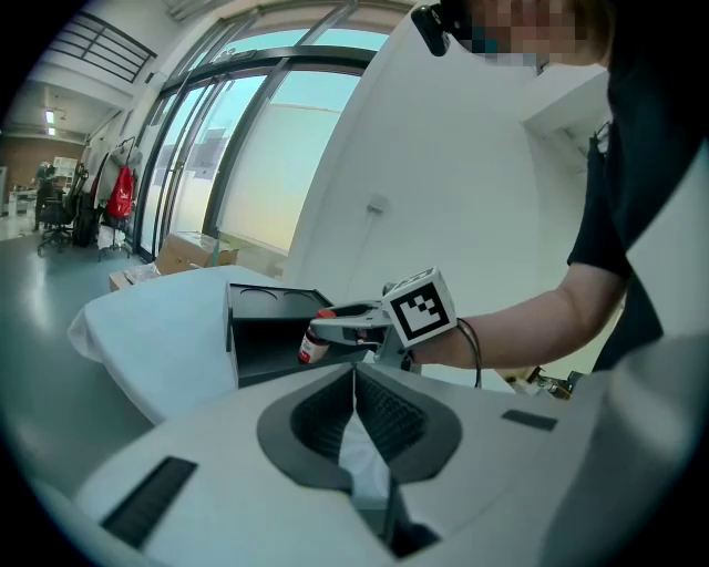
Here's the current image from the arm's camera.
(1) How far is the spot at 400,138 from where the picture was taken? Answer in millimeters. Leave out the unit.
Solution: 747
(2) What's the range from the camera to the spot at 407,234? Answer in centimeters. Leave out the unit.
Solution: 85.2
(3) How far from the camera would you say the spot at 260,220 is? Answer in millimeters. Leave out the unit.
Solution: 1216
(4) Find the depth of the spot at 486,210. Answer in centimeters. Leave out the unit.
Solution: 79.3
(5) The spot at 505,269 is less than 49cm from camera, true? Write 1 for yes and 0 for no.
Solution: 0
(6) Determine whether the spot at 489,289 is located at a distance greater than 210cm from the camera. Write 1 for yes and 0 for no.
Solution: 0
